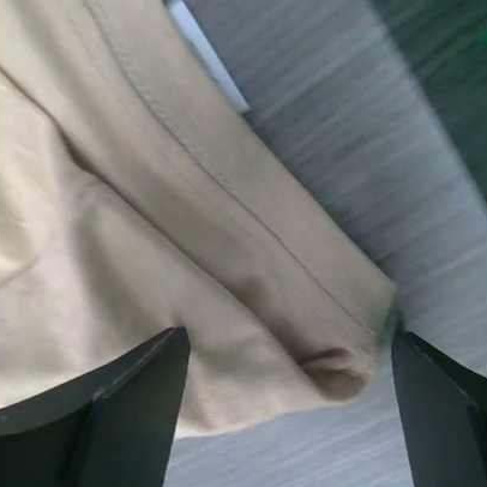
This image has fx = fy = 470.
Which way should the end effector shift to line up with the tan cloth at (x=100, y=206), left or right? Tell me briefly. Answer: Left for the tan cloth.
how much further forward from the fingertips to the tan cloth
(in centimetres) Tell me briefly. Answer: 1.9 cm from the fingertips.
